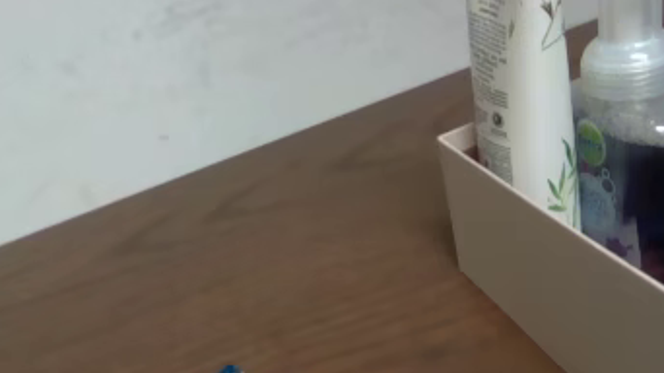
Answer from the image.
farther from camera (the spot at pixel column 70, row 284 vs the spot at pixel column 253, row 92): the spot at pixel column 253, row 92
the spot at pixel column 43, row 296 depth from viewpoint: 19.0 inches
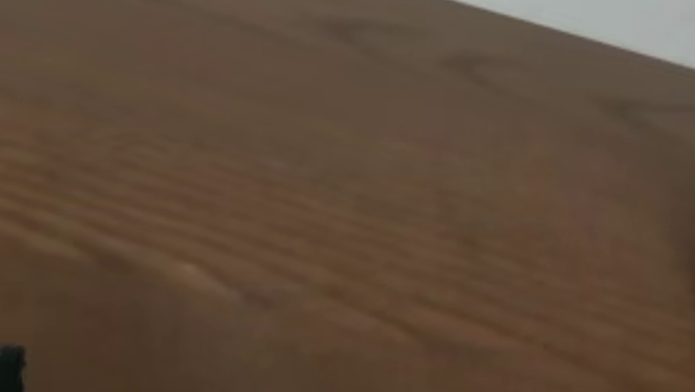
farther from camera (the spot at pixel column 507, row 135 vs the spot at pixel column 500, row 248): the spot at pixel column 507, row 135
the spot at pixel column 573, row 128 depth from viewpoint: 19.5 inches
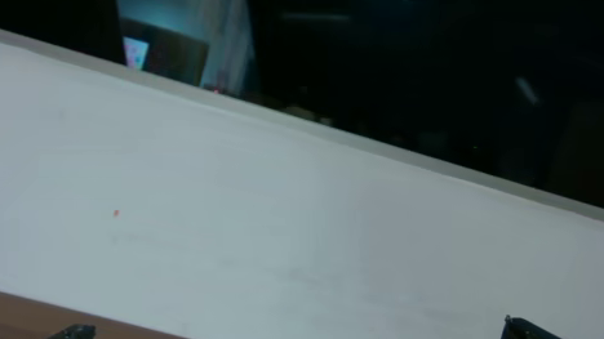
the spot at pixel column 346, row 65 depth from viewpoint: 25.1 inches
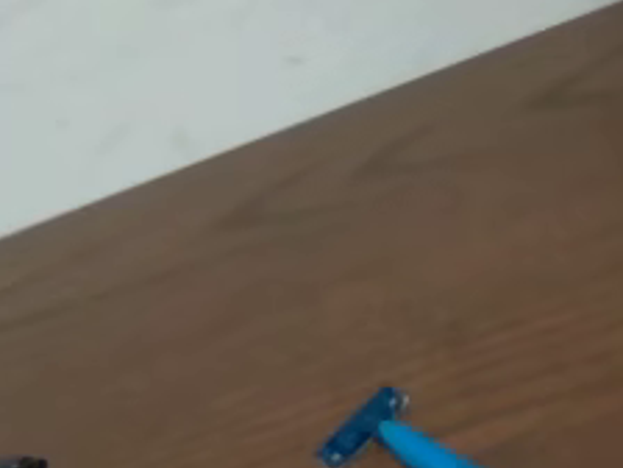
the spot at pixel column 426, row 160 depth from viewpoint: 20.6 inches
